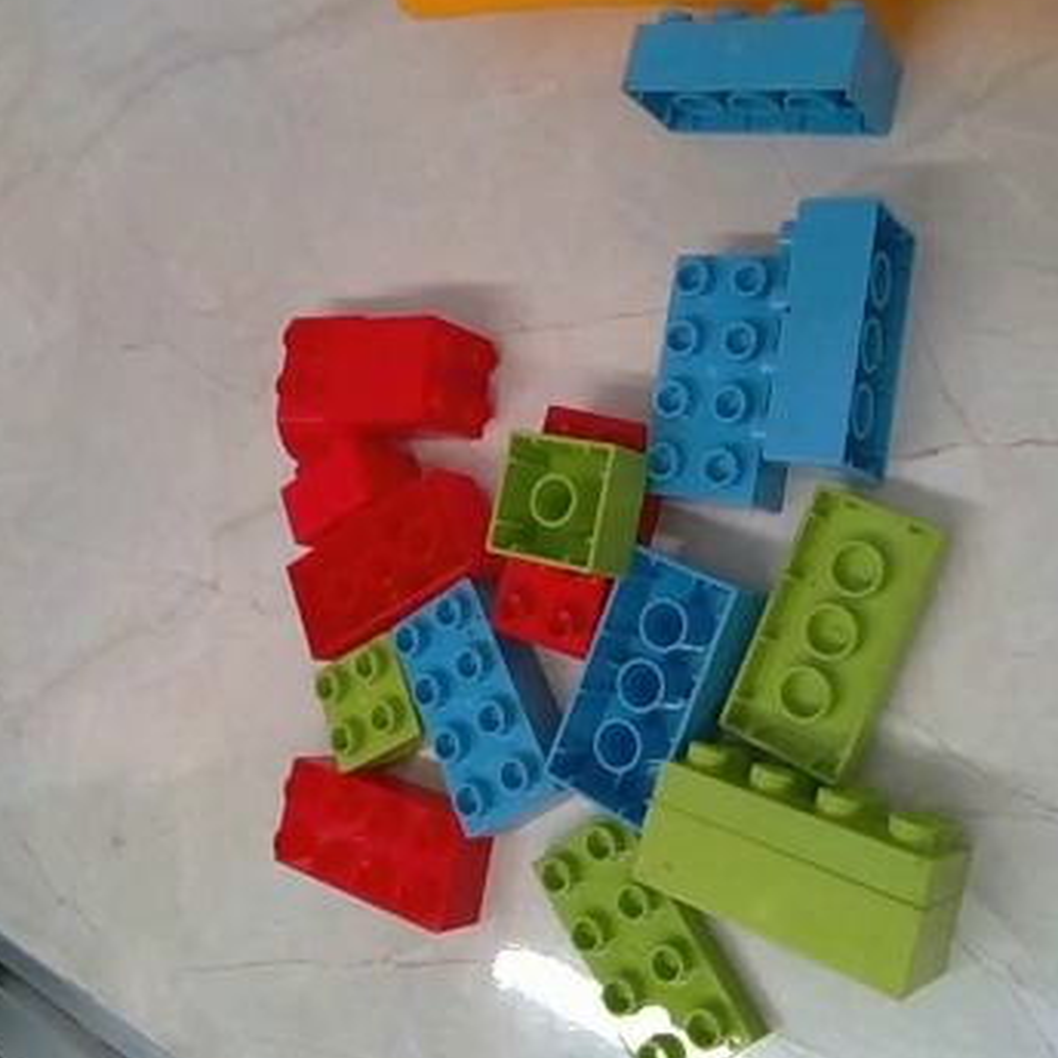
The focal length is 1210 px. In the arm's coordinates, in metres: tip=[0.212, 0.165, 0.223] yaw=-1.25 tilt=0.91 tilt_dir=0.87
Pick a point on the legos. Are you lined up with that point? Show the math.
Legos: pixel (650, 681)
Spot straight below the gripper: (1025, 801)
Gap right in the picture ≈ -0.084 m
Gap up in the picture ≈ 0.030 m
Picture right, in the arm's axes = (cos(yaw), sin(yaw)) = (cos(-1.25), sin(-1.25)) = (0.315, -0.949)
Picture up, in the arm's axes = (-sin(yaw), cos(yaw)) = (0.949, 0.315)
Move = gap right * picture right + gap up * picture up = -0.084 * (0.315, -0.949) + 0.030 * (0.949, 0.315) = (0.002, 0.089) m
New position = tip + move = (0.212, 0.165) + (0.002, 0.089) = (0.214, 0.254) m
Distance to move = sqrt(0.002^2 + 0.089^2) = 0.089 m
Lined up (within 0.02 m)? 0.089 >= 0.02, so no
